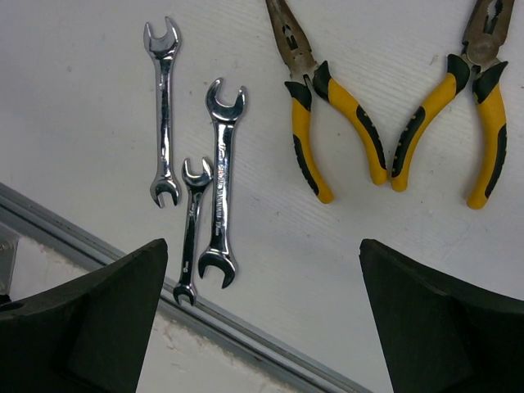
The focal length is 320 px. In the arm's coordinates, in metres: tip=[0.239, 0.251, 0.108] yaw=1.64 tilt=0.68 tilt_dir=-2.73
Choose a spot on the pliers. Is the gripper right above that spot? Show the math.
Pliers: pixel (291, 40)
Going straight down, the gripper lands at: (301, 196)
Gap right in the image ≈ -0.007 m
Gap up in the image ≈ 0.117 m
Image right, in the arm's axes = (cos(yaw), sin(yaw)) = (cos(1.64), sin(1.64)) = (-0.069, 0.998)
Image up, in the arm's axes = (-sin(yaw), cos(yaw)) = (-0.998, -0.069)
Move = gap right × image right + gap up × image up = -0.007 × (-0.069, 0.998) + 0.117 × (-0.998, -0.069) = (-0.116, -0.015) m
Target = tip + move = (0.239, 0.251) + (-0.116, -0.015) = (0.123, 0.236) m
Distance to move = √((-0.116)² + (-0.015)²) = 0.117 m
Lined up (within 0.02 m)? 0.117 ≥ 0.02, so no
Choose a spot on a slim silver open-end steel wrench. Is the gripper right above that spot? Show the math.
Slim silver open-end steel wrench: pixel (197, 183)
Going straight down, the gripper lands at: (301, 196)
Gap right in the image ≈ -0.091 m
Gap up in the image ≈ 0.008 m
Image right, in the arm's axes = (cos(yaw), sin(yaw)) = (cos(1.64), sin(1.64)) = (-0.069, 0.998)
Image up, in the arm's axes = (-sin(yaw), cos(yaw)) = (-0.998, -0.069)
Move = gap right × image right + gap up × image up = -0.091 × (-0.069, 0.998) + 0.008 × (-0.998, -0.069) = (-0.002, -0.091) m
Target = tip + move = (0.239, 0.251) + (-0.002, -0.091) = (0.237, 0.160) m
Distance to move = √((-0.002)² + (-0.091)²) = 0.091 m
Lined up (within 0.02 m)? 0.091 ≥ 0.02, so no
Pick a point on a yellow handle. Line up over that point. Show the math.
Yellow handle: pixel (453, 83)
Going straight down, the gripper lands at: (301, 196)
Gap right in the image ≈ 0.101 m
Gap up in the image ≈ 0.083 m
Image right, in the arm's axes = (cos(yaw), sin(yaw)) = (cos(1.64), sin(1.64)) = (-0.069, 0.998)
Image up, in the arm's axes = (-sin(yaw), cos(yaw)) = (-0.998, -0.069)
Move = gap right × image right + gap up × image up = 0.101 × (-0.069, 0.998) + 0.083 × (-0.998, -0.069) = (-0.090, 0.095) m
Target = tip + move = (0.239, 0.251) + (-0.090, 0.095) = (0.149, 0.346) m
Distance to move = √((-0.090)² + 0.095²) = 0.131 m
Lined up before the move (within 0.02 m)? 0.131 ≥ 0.02, so no
